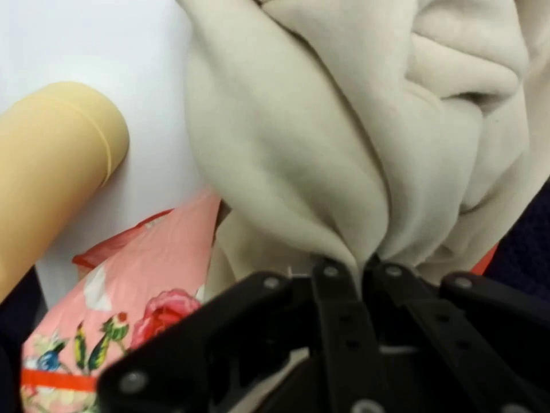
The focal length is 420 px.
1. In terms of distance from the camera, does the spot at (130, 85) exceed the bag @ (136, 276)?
yes
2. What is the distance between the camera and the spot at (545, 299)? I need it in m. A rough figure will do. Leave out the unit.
0.29
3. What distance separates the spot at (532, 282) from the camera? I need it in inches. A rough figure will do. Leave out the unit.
12
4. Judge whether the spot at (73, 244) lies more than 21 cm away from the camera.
yes
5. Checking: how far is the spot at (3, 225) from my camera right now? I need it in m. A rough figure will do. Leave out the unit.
0.23
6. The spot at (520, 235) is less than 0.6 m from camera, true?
yes
